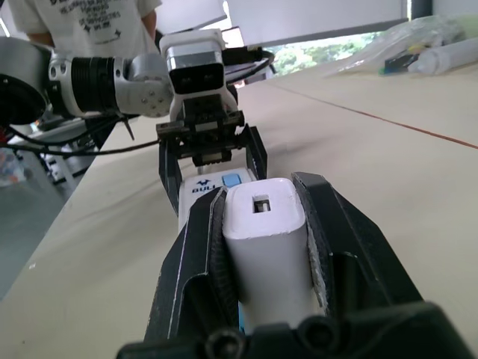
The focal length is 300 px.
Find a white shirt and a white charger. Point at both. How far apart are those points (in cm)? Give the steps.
White shirt: pixel (82, 19), depth ≈ 103.5 cm
White charger: pixel (267, 247), depth ≈ 7.2 cm
Difference in the image plane ≈ 80.5 cm
Depth difference = 103.5 - 7.2 = 96.3 cm
Distance = √(difference in the image plane² + depth difference²) = √(80.5² + 96.3²) = 125.5 cm
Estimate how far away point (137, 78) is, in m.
0.285
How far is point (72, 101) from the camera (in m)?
0.288
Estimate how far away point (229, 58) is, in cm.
21.6
